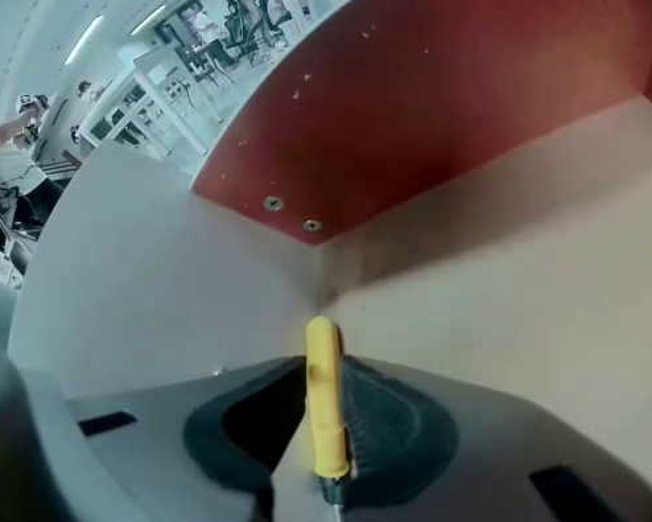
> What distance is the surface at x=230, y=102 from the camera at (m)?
approximately 1.667 m
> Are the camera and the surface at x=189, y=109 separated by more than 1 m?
yes
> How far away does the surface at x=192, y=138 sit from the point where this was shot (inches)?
approximately 43.6 in
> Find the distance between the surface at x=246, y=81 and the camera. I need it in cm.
approximately 188.4 cm
